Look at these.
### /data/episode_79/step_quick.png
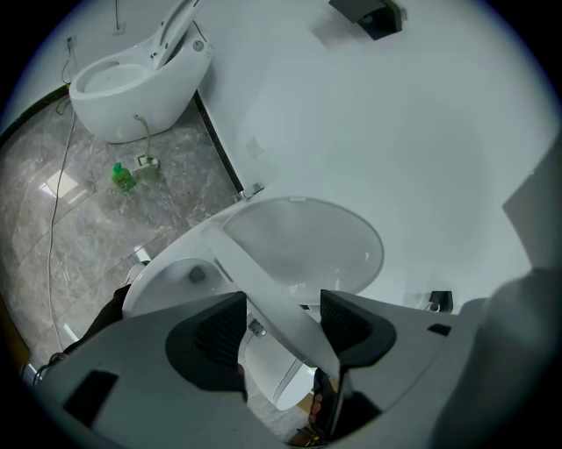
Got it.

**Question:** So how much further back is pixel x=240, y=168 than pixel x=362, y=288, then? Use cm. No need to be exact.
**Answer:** Around 50 cm

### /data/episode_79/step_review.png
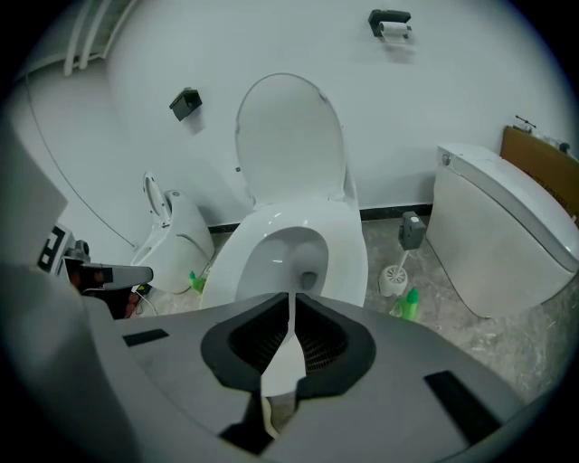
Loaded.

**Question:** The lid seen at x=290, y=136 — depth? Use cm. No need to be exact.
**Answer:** Around 37 cm

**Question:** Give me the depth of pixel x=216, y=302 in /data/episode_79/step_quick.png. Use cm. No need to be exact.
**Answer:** Around 7 cm

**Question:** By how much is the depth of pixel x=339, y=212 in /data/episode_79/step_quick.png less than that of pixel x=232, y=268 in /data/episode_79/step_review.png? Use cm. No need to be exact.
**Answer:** 10 cm

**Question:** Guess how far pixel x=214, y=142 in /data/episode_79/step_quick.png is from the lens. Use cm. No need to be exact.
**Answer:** Around 79 cm

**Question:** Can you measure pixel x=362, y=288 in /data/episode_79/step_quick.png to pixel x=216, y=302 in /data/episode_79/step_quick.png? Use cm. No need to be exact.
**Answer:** Around 32 cm

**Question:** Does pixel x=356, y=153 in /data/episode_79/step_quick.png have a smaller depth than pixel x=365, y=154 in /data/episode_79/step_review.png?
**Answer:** Yes

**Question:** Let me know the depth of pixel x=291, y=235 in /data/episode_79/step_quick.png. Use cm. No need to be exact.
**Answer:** Around 29 cm

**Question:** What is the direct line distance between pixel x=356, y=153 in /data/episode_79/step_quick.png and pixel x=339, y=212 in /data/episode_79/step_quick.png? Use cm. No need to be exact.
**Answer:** Around 30 cm

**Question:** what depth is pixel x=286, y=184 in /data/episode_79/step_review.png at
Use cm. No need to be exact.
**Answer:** Around 44 cm

